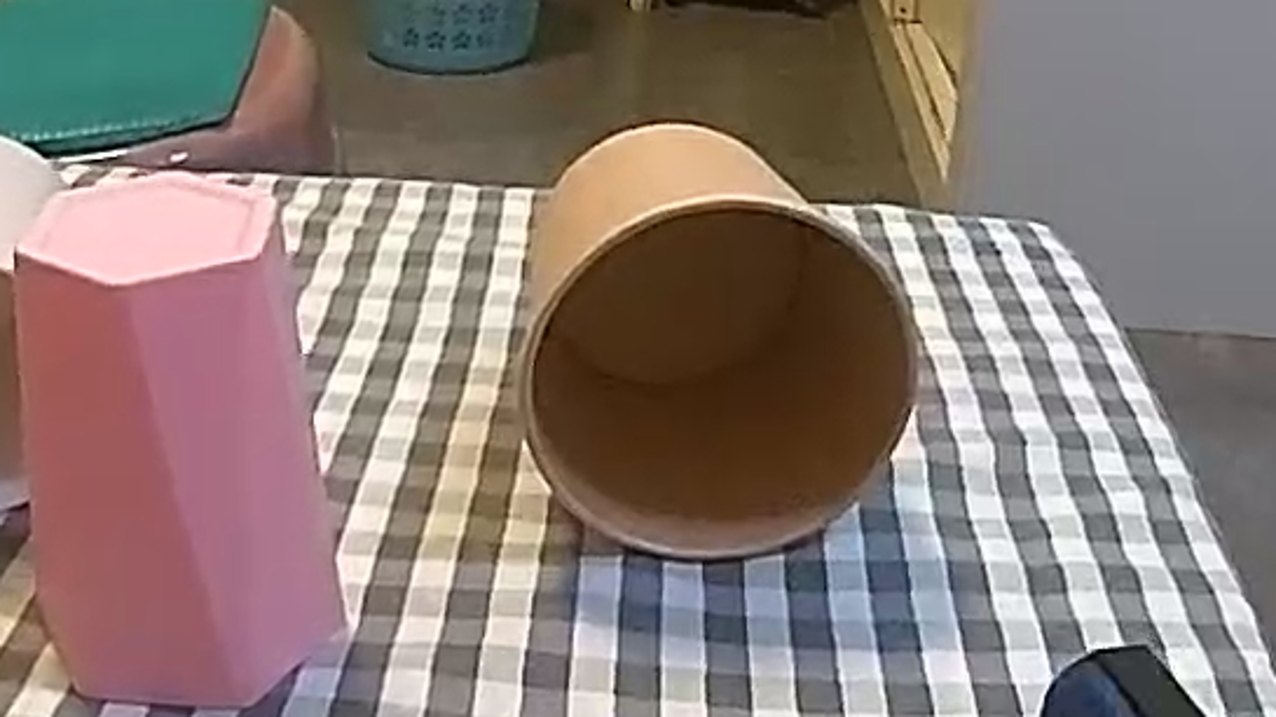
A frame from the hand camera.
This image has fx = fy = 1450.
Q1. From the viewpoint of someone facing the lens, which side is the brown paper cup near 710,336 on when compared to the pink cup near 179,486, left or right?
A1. left

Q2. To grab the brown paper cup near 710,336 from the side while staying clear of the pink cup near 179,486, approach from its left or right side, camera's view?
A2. right

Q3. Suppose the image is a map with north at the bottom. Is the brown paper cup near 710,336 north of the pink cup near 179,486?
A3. no

